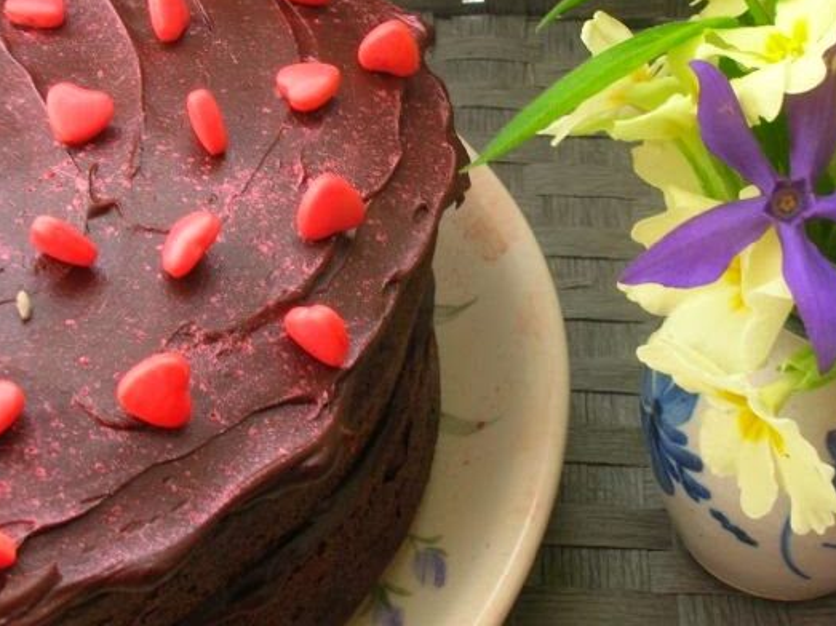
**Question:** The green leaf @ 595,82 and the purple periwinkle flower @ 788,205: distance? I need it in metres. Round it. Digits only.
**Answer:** 0.03

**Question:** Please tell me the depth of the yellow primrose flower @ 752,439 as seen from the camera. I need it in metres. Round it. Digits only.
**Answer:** 0.29

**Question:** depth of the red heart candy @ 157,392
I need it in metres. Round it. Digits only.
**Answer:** 0.29

